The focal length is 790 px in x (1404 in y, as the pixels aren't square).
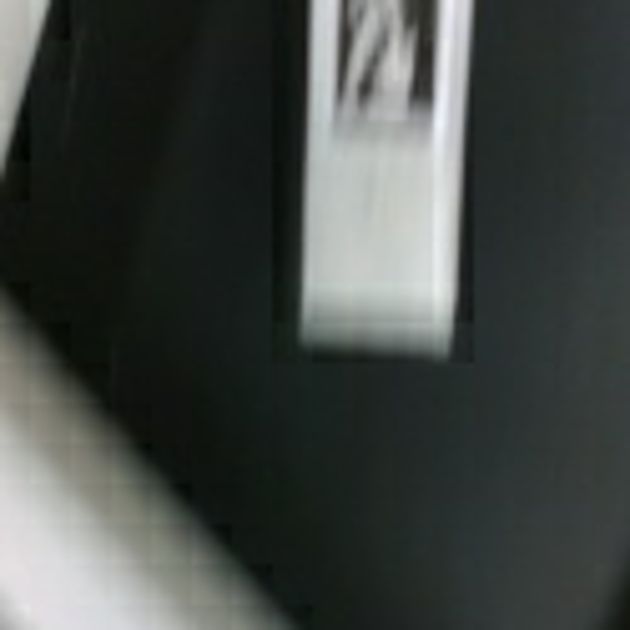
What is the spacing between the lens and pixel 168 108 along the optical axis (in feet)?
0.60

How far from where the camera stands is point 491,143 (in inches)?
7.17

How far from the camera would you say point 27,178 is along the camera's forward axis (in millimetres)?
187

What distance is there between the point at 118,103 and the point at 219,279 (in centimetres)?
3.3

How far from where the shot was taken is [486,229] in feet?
0.60

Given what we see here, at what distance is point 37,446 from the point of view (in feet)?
0.63

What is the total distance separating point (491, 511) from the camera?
18.9 cm

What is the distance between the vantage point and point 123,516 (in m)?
0.19

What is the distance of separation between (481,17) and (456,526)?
6.6 cm

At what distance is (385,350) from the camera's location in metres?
0.19

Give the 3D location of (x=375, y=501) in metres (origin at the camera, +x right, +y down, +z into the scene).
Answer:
(0.014, 0.025, 0.191)

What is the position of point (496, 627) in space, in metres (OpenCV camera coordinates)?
(0.043, 0.042, 0.192)

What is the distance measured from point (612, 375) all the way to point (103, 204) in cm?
12.0

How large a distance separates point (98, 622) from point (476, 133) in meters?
0.11

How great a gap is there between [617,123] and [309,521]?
86 millimetres

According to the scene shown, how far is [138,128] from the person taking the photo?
185 millimetres

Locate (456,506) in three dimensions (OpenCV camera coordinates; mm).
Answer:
(33, 26, 190)

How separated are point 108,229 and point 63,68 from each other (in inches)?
0.91
